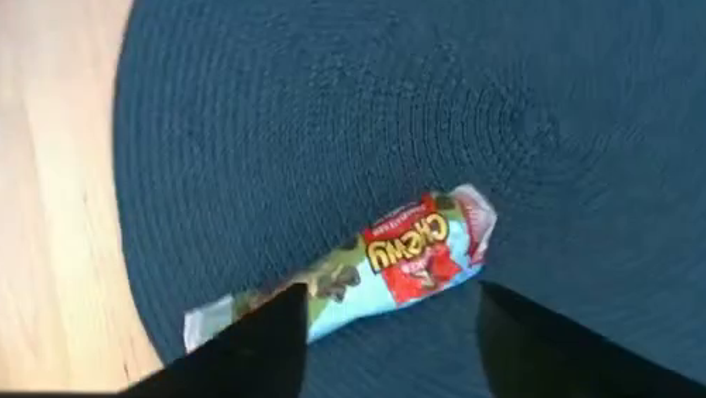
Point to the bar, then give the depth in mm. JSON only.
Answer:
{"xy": [345, 268], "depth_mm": 178}

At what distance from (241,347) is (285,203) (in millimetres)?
132

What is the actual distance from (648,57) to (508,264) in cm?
10.3

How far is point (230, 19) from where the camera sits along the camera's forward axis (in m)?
0.206

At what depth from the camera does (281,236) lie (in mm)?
199

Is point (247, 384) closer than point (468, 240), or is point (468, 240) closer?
point (247, 384)

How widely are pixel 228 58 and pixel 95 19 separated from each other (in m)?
0.069

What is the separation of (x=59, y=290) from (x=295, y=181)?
122 mm

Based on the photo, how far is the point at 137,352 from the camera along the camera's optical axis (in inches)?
7.93

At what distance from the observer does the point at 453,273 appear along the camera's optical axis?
176 mm

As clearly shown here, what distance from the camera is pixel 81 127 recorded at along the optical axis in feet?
0.685

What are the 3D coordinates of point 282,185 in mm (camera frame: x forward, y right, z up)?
(201, -31, 6)

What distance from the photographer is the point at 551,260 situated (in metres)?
0.192

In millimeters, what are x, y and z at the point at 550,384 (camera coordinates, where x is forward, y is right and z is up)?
(71, 31, -29)

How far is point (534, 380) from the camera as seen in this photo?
0.076 m

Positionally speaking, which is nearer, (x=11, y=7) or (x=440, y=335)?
(x=440, y=335)

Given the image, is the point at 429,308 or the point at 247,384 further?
the point at 429,308

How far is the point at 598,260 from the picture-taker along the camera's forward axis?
191mm
